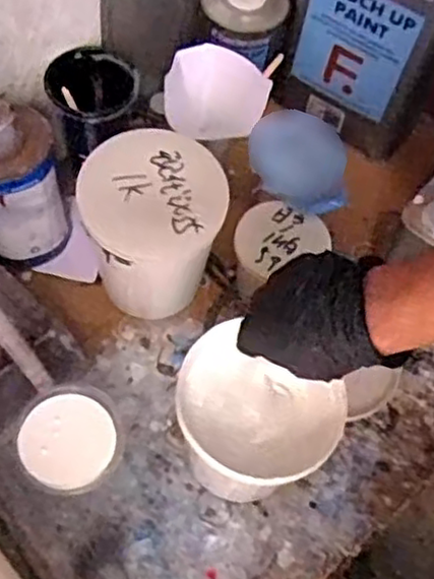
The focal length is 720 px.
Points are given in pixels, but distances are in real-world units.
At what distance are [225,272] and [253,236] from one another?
9.8 centimetres

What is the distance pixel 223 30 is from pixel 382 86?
196 mm

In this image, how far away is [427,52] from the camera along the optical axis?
31.11 inches

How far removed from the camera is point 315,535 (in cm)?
67.8

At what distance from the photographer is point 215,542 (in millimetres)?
677

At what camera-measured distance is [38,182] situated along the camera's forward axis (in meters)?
0.711

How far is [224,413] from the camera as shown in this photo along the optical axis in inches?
23.33

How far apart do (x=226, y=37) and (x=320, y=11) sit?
0.112m

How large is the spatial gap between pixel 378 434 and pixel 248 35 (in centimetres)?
46.8

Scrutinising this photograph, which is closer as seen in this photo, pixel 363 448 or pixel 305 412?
pixel 305 412

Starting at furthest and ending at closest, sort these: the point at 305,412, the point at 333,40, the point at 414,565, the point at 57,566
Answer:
the point at 414,565 > the point at 333,40 > the point at 57,566 > the point at 305,412

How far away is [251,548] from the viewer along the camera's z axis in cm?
67.4

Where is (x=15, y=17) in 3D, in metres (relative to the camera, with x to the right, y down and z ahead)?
(-0.192, -0.260, 0.675)

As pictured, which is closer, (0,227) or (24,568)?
(24,568)

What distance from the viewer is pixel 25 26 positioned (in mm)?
692

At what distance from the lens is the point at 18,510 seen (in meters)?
0.687

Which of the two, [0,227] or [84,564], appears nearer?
[84,564]

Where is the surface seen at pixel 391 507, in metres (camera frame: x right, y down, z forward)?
(0.167, 0.208, 0.699)

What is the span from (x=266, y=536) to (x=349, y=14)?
56.5 cm

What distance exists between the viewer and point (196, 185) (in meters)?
0.683

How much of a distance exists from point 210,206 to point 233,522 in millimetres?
300

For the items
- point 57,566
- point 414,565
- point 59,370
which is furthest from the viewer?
point 414,565

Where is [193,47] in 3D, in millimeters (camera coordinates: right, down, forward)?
(-26, -270, 796)
